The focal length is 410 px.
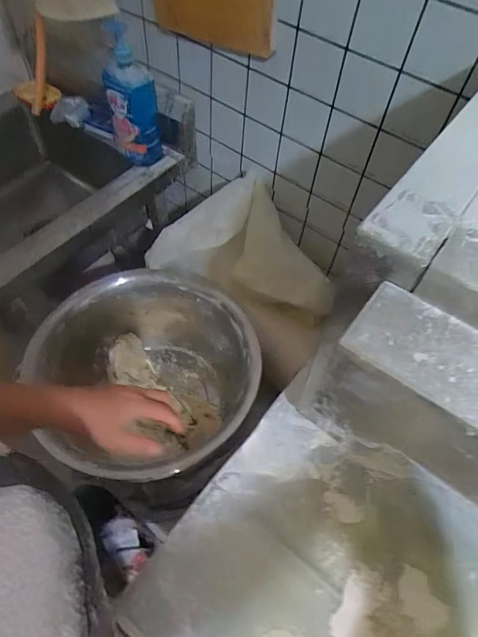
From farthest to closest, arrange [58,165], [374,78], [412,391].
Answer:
[58,165]
[374,78]
[412,391]

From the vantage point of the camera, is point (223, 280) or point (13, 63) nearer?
point (223, 280)

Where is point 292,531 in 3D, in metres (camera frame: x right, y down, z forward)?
(0.076, 0.303, 0.589)

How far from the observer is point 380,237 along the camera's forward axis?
0.325m

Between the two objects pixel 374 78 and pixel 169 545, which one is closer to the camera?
pixel 169 545

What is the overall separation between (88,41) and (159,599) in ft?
4.347

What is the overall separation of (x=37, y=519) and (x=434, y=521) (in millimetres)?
555

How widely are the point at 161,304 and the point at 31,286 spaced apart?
304mm

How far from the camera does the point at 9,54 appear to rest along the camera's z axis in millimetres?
1233

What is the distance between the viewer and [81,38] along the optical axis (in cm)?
115.2

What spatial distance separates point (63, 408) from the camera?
424mm

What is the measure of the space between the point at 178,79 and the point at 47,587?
110.7cm

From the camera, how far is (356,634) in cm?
52.6

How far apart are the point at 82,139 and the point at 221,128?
0.492 m

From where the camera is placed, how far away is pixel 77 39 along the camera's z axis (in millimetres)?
1157

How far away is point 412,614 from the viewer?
54.1 centimetres

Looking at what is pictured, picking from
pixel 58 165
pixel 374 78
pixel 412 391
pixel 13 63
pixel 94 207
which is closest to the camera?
pixel 412 391

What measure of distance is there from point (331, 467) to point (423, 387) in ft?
1.302

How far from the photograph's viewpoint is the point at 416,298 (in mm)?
334

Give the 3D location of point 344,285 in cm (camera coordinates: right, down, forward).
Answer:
(24.4, -7.6, 95.7)

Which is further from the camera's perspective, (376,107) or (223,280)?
(223,280)

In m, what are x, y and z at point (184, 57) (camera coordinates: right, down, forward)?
(-0.130, -0.622, 0.987)

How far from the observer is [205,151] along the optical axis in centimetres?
114.2
